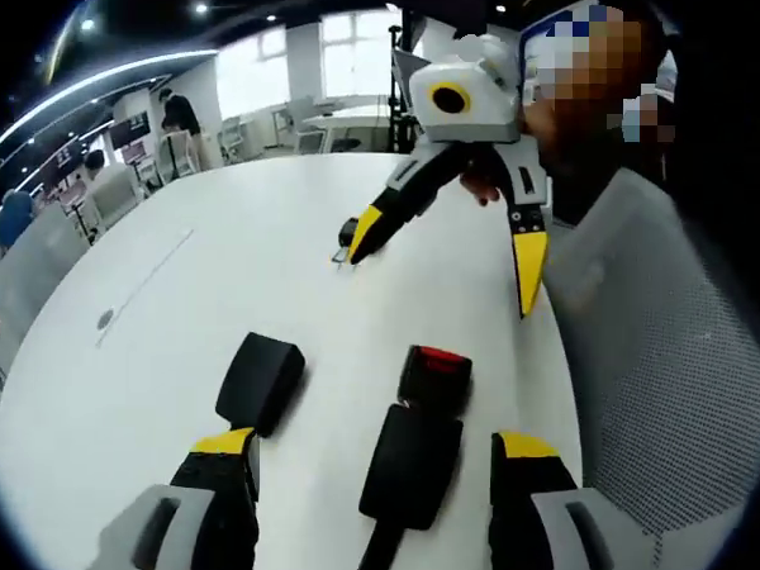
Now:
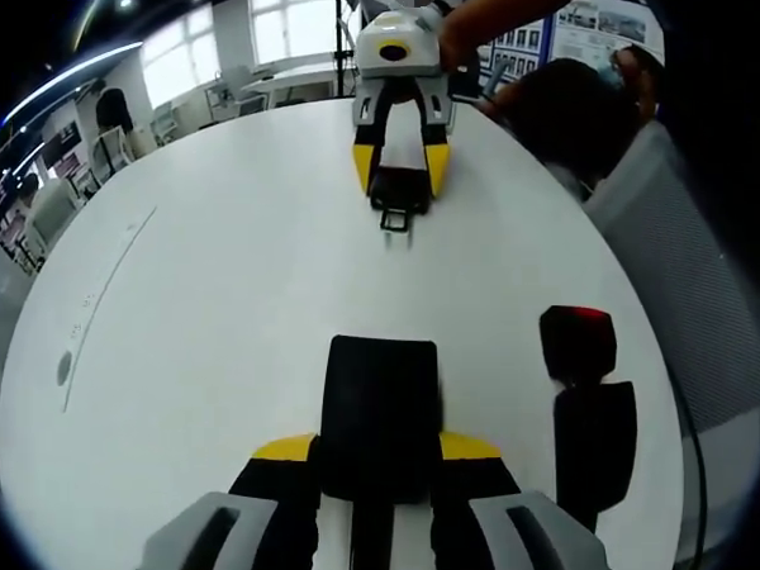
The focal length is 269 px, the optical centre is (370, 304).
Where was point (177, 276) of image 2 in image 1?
[203, 275]
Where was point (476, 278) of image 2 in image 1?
[383, 310]
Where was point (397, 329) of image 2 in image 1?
[309, 332]
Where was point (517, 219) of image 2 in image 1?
[452, 271]
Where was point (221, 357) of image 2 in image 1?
[211, 326]
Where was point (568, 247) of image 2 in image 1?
[494, 298]
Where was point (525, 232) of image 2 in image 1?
[452, 281]
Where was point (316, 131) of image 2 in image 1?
[335, 182]
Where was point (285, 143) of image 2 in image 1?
[307, 190]
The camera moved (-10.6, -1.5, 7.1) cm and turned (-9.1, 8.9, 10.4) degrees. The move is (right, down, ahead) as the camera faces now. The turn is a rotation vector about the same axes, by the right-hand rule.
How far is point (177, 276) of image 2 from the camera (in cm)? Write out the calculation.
In image 1: (203, 275)
Lens distortion: too large to triangulate
Depth by eye ≈ 19.4 cm
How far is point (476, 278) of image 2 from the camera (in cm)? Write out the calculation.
In image 1: (383, 310)
Lens distortion: small
Corrected for the turn = (383, 310) rotated by (9.1, -8.9, -10.4) degrees = (338, 268)
Parallax in x = 338 - 476 = -138 px
Pixels from centre = 338 - 370 = -32 px
Depth = (focal length × move right - pixels from centre × move ahead) / parallax = (269 × (-10.6) - (-32) × 7.1) / (-138) = (-2851.4 - (-227.2)) / (-138) = -2624.2 / (-138) = 19.0 cm
